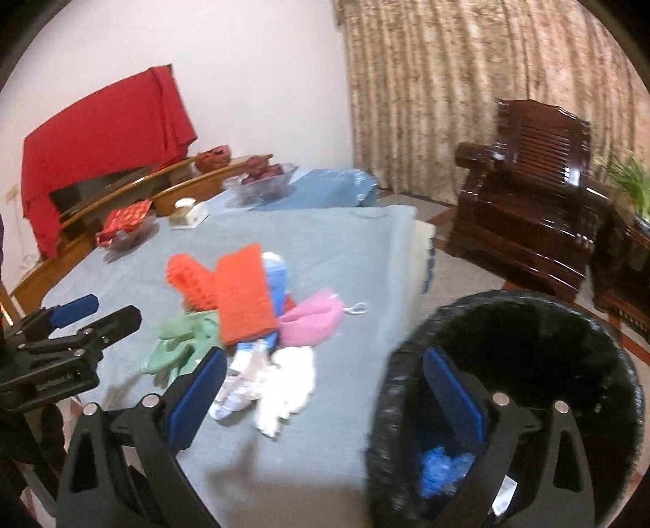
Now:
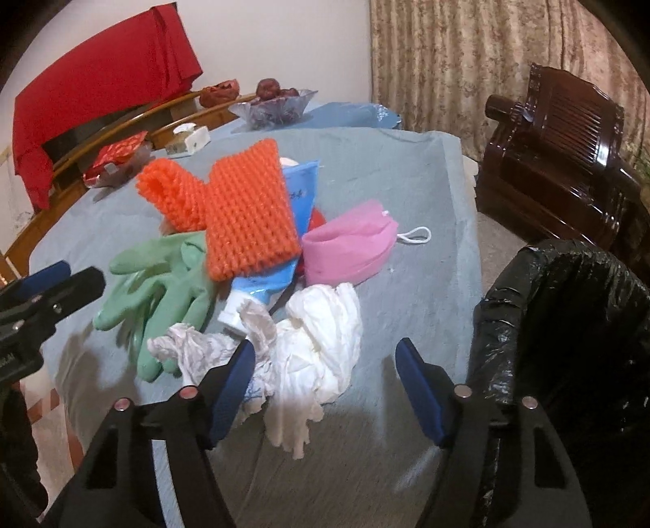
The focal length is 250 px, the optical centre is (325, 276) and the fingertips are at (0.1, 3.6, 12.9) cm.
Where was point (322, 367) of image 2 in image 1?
[291, 392]
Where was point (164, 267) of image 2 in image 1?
[191, 334]
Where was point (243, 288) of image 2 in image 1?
[244, 349]
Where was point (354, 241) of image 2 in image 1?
[311, 318]
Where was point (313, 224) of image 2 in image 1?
[286, 308]
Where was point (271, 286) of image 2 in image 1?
[261, 348]
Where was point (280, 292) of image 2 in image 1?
[267, 350]
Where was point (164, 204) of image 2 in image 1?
[187, 291]
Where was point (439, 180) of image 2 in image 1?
[384, 258]
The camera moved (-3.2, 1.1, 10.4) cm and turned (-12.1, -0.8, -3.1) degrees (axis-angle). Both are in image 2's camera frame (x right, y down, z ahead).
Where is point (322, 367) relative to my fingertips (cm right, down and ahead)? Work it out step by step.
Match in image 1: (291, 392)
Lens distortion: too large to triangulate
Estimated depth ~ 11.8 cm
Right of the camera ~ -0.1 cm
Down from the camera ~ 4.5 cm
Offset = (right, down, depth) - fingertips = (-0.1, 4.5, 11.8) - (0.1, 3.6, 12.9) = (-0.2, 0.9, -1.1) cm
Between the fingers? yes
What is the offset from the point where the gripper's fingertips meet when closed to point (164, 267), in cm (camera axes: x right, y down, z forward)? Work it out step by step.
Match in image 1: (191, 334)
Lens distortion: large, but it has little effect on this depth
Corrected for the turn = (191, 334) rotated by (12.1, 0.8, 3.1) degrees = (197, 273)
Disparity in x = 197 - 164 = 33 px
Pixels from centre = 197 - 325 = -128 px
Depth = (focal length * move right - pixels from centre * move ahead) / disparity = (250 * (-3.2) - (-128) * 10.4) / 33 = (-800 - (-1331.2)) / 33 = 531.2 / 33 = 16.1 cm
Right of the camera ~ -12.1 cm
Down from the camera ~ -0.7 cm
Offset = (right, down, depth) - fingertips = (-12.1, -0.7, 16.1) - (0.1, 3.6, 12.9) = (-12.2, -4.3, 3.2) cm
Between the fingers? no
